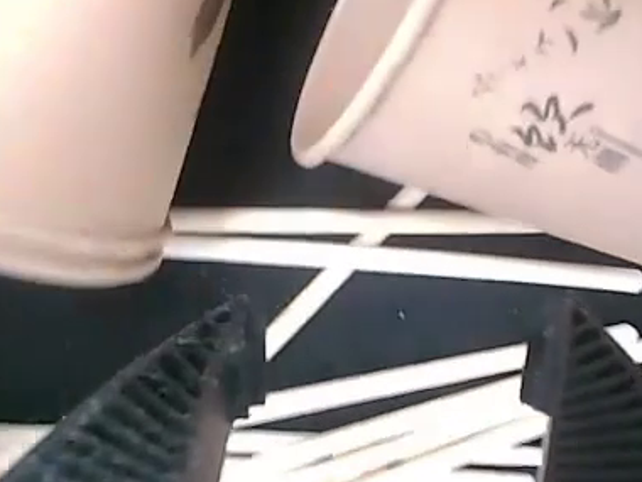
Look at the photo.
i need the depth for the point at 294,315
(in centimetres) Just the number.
19.9
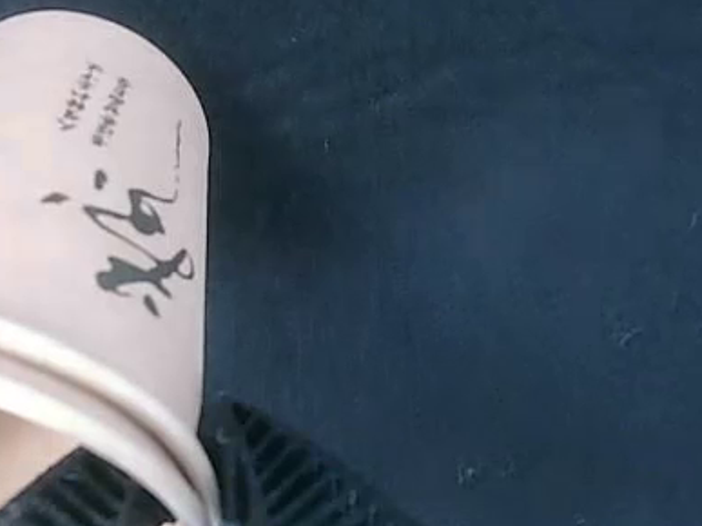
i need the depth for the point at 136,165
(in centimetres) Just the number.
12.8
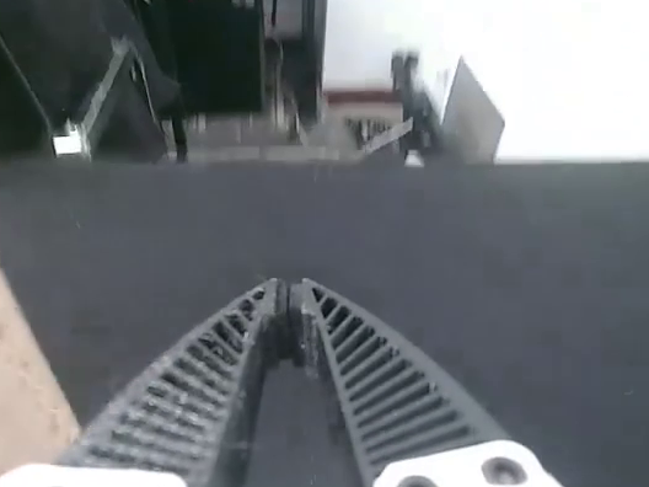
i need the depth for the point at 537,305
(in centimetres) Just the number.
29.1
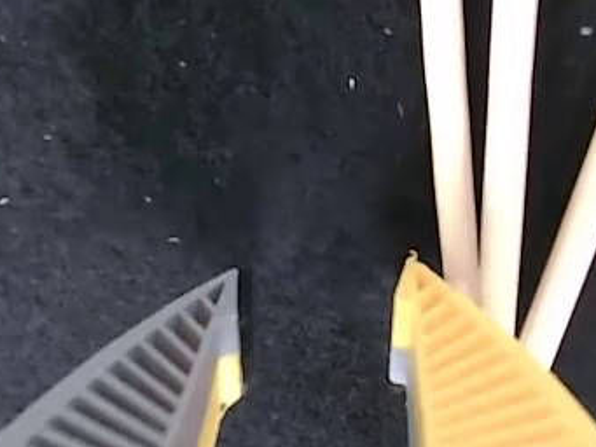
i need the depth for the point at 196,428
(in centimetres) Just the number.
10.4
